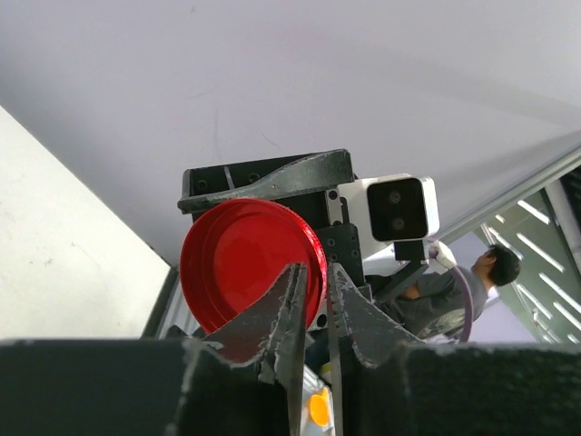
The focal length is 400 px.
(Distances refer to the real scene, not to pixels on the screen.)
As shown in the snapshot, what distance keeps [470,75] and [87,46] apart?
61.1cm

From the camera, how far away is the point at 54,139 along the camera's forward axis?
2.242 feet

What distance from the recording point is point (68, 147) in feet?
2.265

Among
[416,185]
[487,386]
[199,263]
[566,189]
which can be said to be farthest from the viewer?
[566,189]

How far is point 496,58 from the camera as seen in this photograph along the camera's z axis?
621 mm

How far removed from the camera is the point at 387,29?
607 mm

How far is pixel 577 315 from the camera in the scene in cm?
374.3

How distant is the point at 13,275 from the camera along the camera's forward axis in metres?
0.506

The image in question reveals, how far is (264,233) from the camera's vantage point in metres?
0.162

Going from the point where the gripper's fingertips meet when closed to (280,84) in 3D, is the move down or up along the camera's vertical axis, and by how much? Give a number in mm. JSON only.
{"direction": "up", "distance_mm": 238}

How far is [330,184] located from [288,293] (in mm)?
155

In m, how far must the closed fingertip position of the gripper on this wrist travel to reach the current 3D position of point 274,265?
0.020

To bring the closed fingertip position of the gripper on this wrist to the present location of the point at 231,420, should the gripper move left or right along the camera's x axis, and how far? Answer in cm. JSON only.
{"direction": "left", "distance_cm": 1.7}

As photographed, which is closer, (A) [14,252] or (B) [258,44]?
(A) [14,252]

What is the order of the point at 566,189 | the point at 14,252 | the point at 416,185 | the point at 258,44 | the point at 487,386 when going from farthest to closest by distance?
the point at 566,189
the point at 258,44
the point at 14,252
the point at 416,185
the point at 487,386

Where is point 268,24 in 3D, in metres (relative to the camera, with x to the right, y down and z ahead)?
(-0.033, -0.297, 0.612)

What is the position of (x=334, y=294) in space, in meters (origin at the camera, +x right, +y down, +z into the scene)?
(0.012, 0.021, 0.107)

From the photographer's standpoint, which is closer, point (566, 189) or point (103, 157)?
point (103, 157)

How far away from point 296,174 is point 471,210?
2.104 feet

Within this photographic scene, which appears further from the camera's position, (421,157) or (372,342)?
(421,157)

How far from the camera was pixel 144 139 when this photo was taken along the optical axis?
2.257 feet

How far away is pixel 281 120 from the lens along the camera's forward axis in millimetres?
674

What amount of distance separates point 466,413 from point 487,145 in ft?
2.533

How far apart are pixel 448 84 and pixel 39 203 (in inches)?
26.48

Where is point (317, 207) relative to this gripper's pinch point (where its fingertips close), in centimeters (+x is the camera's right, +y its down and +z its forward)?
(0.8, -2.7, 11.7)

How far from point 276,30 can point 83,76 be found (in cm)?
31.1

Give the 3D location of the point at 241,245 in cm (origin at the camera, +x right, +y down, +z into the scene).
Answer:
(-2.0, 1.2, 16.6)
